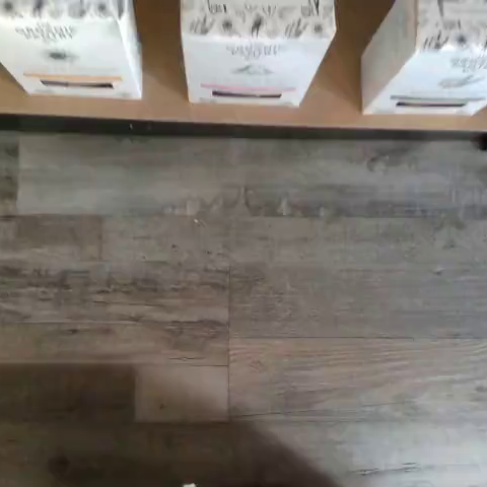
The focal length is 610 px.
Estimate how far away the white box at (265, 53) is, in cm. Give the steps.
Actual span ≈ 11.8 cm
Opposite edges: (184, 53), (325, 53)
Span in pixels = 325 - 184 = 141 px
Distance from the camera = focal length * actual span / span in pixels = 610 * 11.8 / 141 = 51.0 cm
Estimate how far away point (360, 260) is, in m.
0.724
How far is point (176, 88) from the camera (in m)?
0.659
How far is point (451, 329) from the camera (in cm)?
72.4
